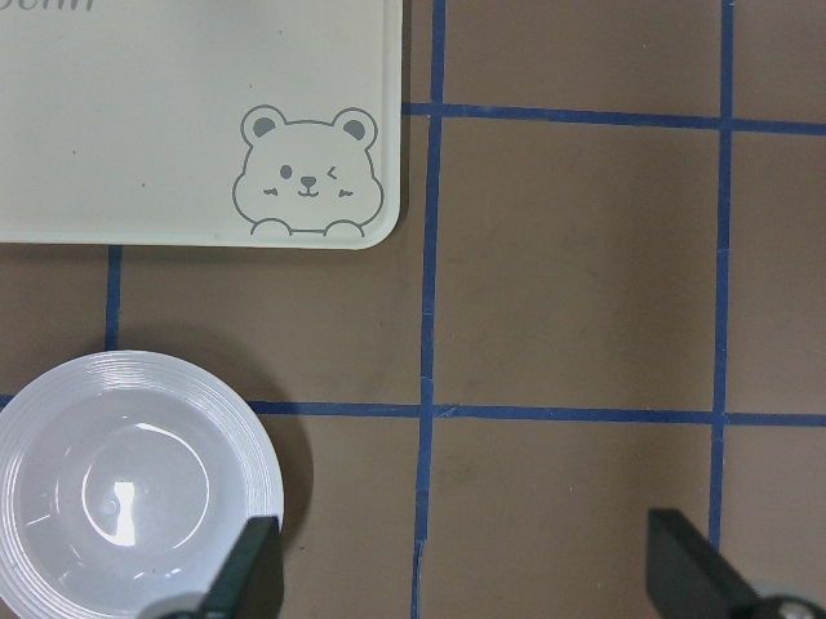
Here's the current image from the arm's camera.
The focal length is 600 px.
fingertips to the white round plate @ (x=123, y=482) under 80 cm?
yes
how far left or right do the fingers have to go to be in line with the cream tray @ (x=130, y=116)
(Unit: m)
0.233 m left
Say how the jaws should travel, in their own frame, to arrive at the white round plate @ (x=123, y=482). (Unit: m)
0.237 m left; 0.108 m down; 0.289 m forward
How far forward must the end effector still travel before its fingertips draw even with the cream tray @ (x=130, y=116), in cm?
32.3 cm
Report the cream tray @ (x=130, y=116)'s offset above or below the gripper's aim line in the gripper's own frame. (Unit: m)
0.172 m up
